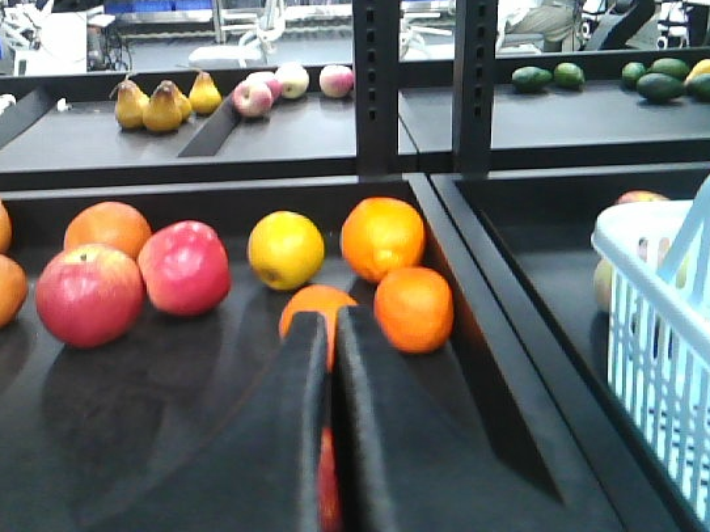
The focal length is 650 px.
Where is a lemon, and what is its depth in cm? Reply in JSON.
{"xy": [286, 247], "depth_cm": 67.1}
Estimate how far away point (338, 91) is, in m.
1.51
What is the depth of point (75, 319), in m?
0.58
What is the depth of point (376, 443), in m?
0.07
